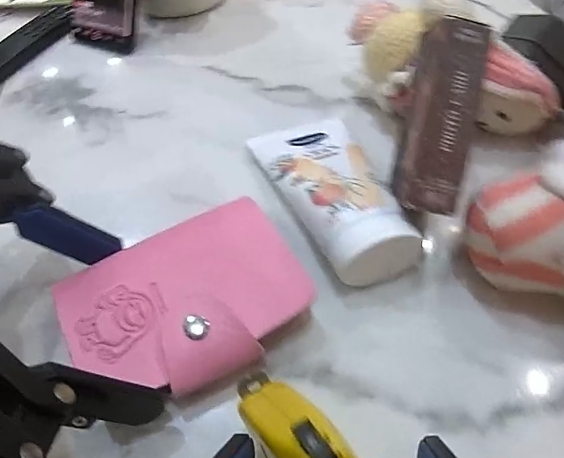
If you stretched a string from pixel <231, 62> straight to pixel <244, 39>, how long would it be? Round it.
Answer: The vector from pixel <231, 62> to pixel <244, 39> has a length of 3 cm.
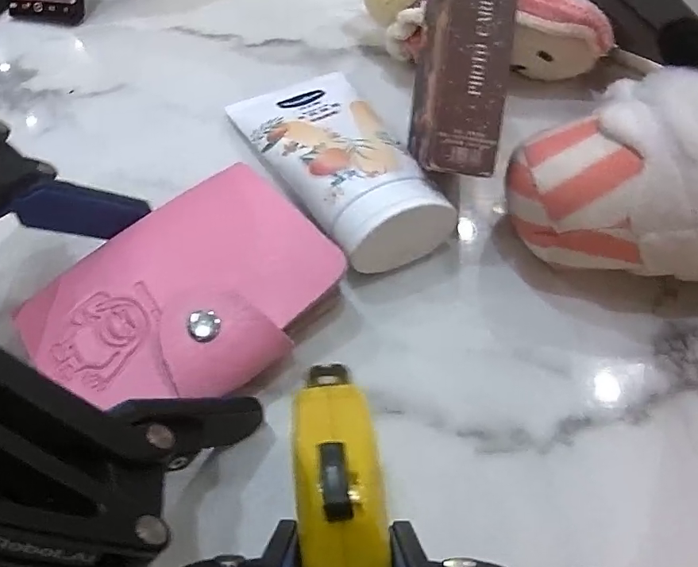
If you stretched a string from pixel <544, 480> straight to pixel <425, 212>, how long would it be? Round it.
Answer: The vector from pixel <544, 480> to pixel <425, 212> has a length of 9 cm.
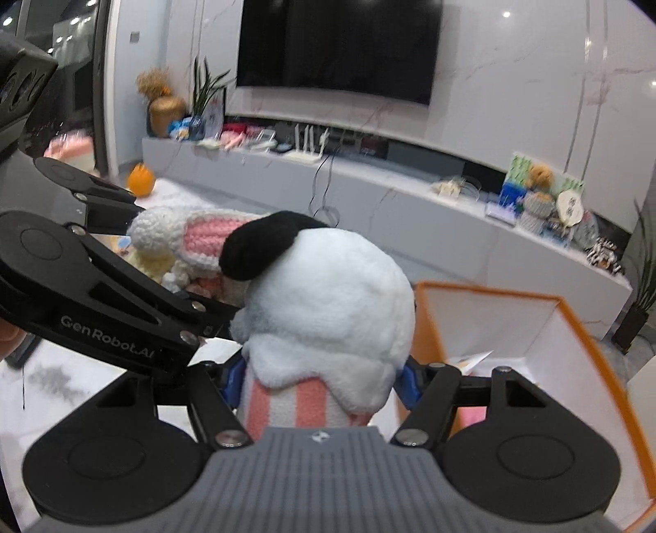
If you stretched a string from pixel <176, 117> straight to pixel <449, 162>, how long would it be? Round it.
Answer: The vector from pixel <176, 117> to pixel <449, 162> has a length of 187 cm.
